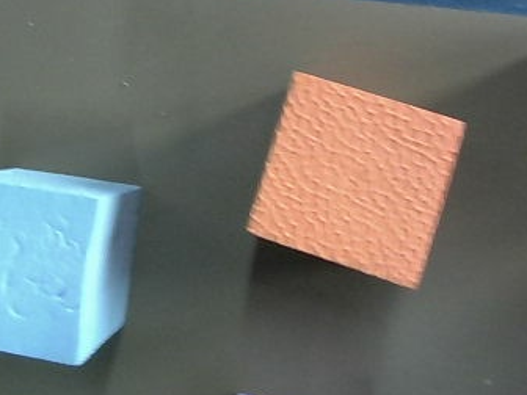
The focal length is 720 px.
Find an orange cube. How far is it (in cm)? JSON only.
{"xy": [359, 165], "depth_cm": 25.0}
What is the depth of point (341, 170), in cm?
25.1
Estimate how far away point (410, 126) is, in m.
0.248
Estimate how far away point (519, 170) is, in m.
0.300
